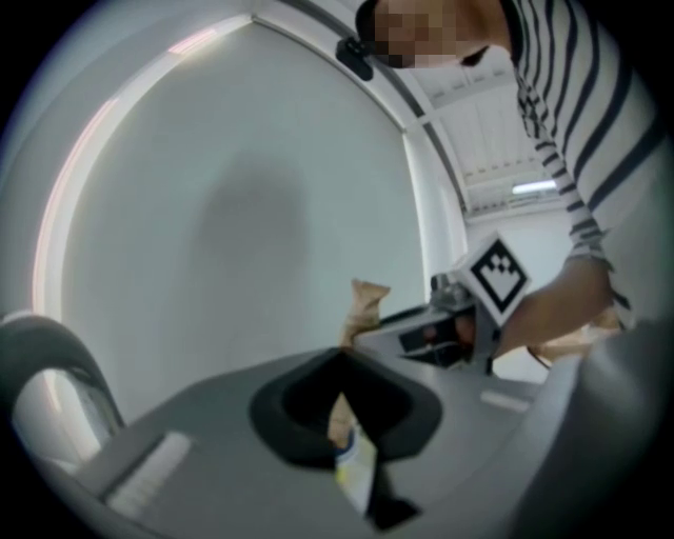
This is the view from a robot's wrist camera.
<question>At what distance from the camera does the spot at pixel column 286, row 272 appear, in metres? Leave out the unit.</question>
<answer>0.355</answer>
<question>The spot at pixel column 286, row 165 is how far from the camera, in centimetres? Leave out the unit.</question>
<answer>39.3</answer>
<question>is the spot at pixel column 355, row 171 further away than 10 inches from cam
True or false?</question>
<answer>True.</answer>
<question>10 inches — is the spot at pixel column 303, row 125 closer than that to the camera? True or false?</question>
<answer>False.</answer>
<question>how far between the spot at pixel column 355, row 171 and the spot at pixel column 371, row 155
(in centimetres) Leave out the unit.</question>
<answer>28.8</answer>
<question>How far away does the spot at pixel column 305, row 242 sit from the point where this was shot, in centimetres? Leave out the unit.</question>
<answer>40.7</answer>
